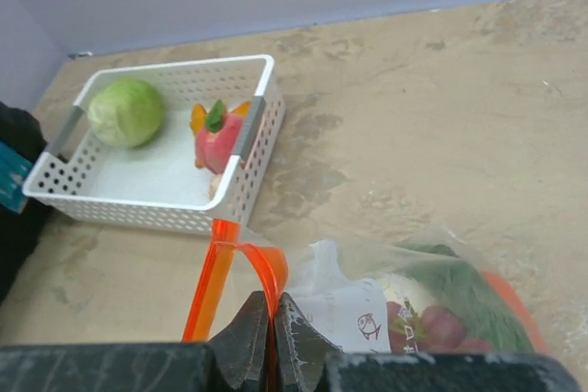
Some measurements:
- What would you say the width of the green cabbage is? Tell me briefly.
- It's about 9.6 cm across.
